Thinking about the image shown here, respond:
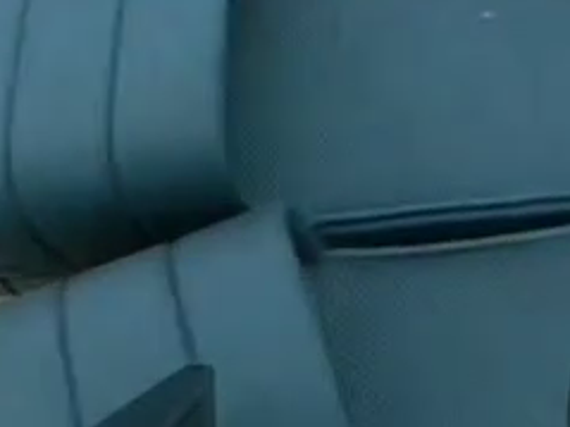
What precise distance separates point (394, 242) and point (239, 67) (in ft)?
0.187

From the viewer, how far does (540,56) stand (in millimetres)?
195

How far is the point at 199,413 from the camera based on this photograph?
0.090 m

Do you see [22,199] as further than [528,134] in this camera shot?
No

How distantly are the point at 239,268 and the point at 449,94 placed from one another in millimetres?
78

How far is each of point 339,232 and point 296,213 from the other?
19 millimetres

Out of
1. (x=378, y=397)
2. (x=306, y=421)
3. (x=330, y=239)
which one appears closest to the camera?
(x=306, y=421)

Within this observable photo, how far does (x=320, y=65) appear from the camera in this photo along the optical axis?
193mm

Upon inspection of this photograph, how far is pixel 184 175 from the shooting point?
0.512ft

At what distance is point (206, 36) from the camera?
0.159 metres

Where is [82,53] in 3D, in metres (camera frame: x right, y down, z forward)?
(-0.041, -0.032, 0.162)

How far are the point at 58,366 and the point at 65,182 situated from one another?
38 millimetres

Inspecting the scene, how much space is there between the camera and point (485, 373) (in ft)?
0.516

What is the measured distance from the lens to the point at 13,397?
0.459ft

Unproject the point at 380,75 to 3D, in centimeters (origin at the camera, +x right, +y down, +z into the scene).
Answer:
(2.4, -3.4, 19.2)

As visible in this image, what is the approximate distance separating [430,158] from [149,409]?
112 mm

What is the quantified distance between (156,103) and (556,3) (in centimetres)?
11.2

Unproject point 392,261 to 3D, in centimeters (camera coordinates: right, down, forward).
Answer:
(2.4, 1.1, 16.7)

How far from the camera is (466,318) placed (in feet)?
0.533

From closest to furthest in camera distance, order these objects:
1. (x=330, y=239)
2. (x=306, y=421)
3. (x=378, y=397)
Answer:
(x=306, y=421) → (x=378, y=397) → (x=330, y=239)

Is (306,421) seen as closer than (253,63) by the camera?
Yes

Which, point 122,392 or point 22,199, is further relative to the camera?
point 22,199

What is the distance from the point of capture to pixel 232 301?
0.141 metres
